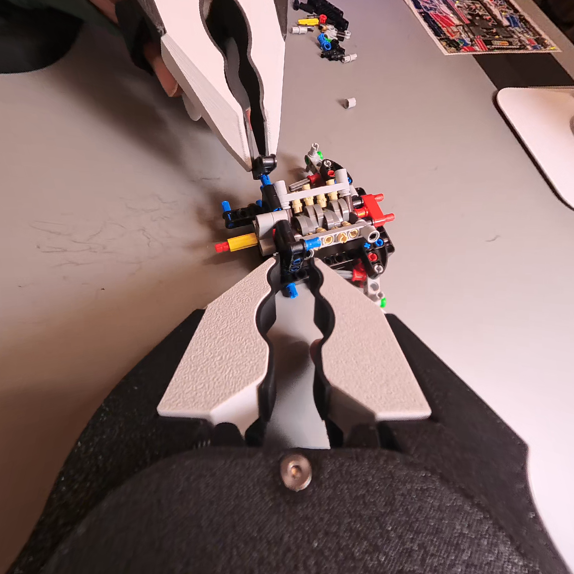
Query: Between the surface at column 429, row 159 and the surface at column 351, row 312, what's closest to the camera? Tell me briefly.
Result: Should be the surface at column 351, row 312.
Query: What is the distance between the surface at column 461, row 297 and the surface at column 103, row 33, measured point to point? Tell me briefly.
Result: ~35.7 centimetres
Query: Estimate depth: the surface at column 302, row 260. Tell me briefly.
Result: 14.0 centimetres, roughly.
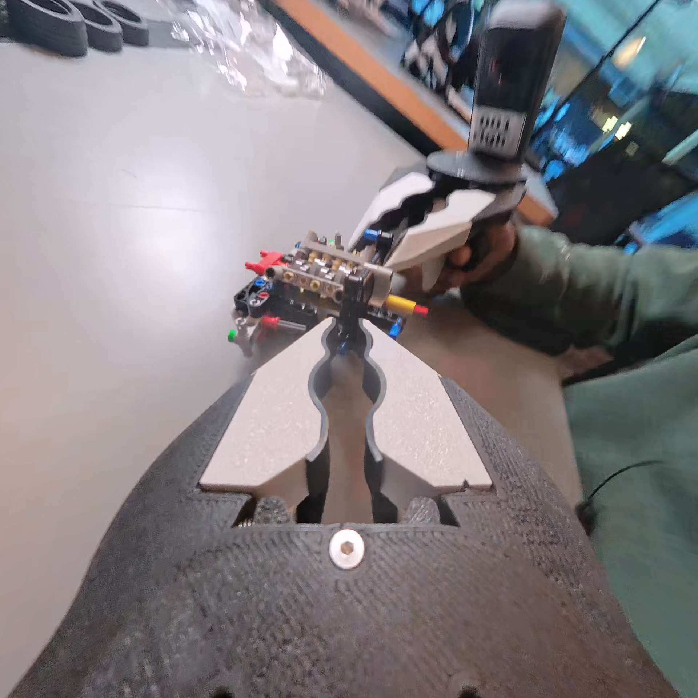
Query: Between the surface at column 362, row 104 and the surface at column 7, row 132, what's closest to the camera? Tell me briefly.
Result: Should be the surface at column 7, row 132.
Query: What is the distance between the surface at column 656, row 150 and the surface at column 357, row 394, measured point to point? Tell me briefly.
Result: ~125.0 centimetres
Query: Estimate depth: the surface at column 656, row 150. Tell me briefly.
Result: 84.5 centimetres, roughly.
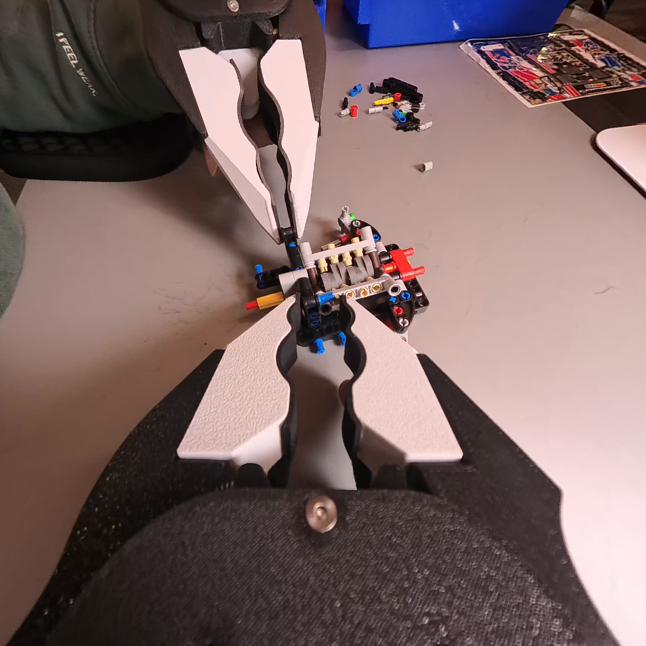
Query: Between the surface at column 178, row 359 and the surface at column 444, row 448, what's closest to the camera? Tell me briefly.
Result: Should be the surface at column 444, row 448.
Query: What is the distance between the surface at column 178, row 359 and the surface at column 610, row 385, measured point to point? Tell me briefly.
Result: ~26.3 centimetres
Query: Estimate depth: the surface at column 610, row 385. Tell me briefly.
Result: 16.1 centimetres, roughly.
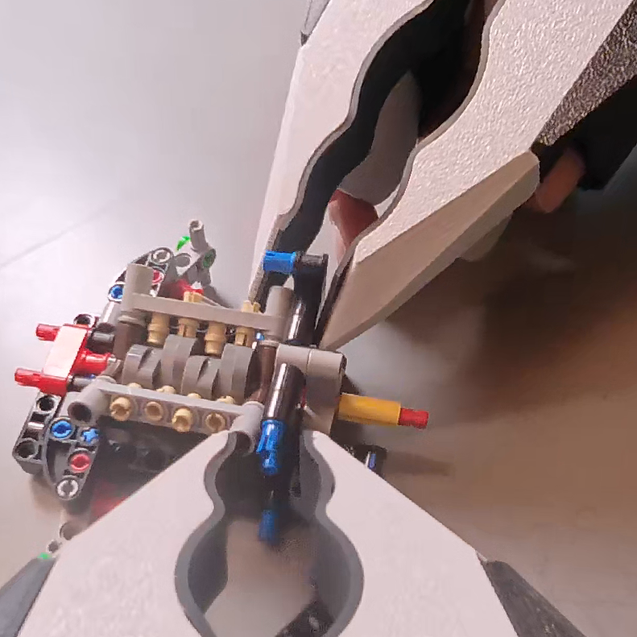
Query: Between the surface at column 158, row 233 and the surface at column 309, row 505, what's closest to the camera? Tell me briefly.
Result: Should be the surface at column 309, row 505.
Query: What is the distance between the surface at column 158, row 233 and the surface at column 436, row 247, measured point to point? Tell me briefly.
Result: ~12.1 centimetres
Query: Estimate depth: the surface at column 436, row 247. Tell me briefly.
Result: 16.8 centimetres, roughly.
